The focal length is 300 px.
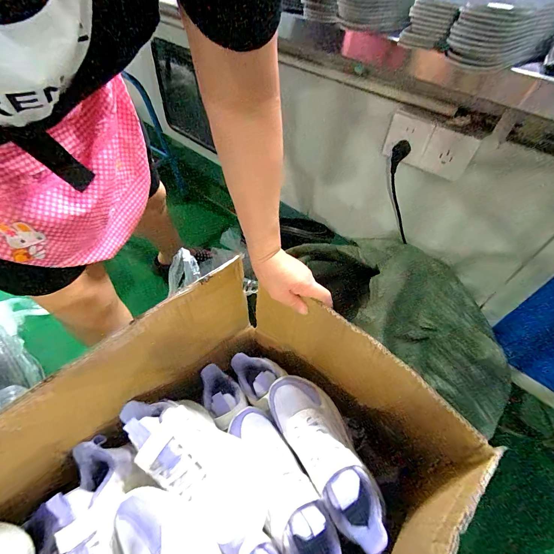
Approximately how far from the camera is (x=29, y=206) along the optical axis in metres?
0.36

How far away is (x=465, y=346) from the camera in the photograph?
69.4cm

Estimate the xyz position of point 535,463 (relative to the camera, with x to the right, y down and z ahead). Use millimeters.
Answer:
(707, 510, 812)

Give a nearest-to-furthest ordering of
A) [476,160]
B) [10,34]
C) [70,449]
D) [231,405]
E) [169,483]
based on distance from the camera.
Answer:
[10,34]
[169,483]
[70,449]
[231,405]
[476,160]

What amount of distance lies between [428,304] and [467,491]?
52.2 centimetres

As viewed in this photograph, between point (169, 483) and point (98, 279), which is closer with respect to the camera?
point (169, 483)

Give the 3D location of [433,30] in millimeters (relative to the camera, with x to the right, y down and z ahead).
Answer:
(200, -316, 381)

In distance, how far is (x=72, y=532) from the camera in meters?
0.33

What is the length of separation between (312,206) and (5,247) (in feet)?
2.57

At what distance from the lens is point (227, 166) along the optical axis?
1.130 feet

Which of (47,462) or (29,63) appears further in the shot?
(47,462)

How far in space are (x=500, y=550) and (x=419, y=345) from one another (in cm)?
67.5

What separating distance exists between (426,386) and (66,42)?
406mm

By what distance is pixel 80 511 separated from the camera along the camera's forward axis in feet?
1.10

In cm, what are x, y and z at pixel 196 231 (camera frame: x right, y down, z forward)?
(-25.5, -14.6, 94.5)

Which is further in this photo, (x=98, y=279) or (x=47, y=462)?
(x=98, y=279)

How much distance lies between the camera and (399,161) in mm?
652

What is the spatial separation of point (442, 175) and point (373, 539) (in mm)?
618

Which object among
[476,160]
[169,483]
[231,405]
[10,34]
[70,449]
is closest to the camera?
[10,34]

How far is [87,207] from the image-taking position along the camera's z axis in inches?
15.98

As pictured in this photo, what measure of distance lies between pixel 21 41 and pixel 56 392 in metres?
0.37

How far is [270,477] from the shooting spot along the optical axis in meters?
0.38

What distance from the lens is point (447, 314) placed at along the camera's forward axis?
72.8cm
